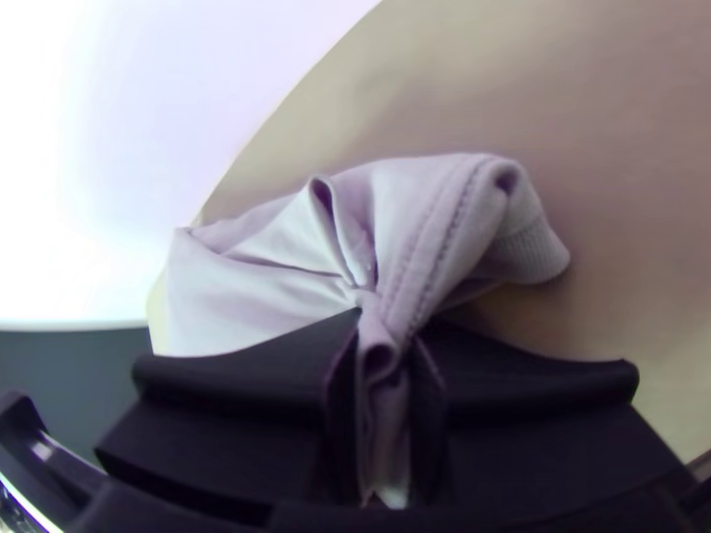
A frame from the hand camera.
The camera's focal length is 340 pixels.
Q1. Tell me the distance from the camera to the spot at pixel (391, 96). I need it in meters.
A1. I'd estimate 0.116 meters.

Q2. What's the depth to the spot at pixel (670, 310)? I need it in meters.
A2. Roughly 0.056 meters.

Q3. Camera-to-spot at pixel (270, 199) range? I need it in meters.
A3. The depth is 0.188 meters.

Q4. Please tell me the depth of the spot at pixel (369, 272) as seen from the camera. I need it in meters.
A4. 0.102 meters.

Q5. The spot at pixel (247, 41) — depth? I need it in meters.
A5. I'd estimate 0.147 meters.

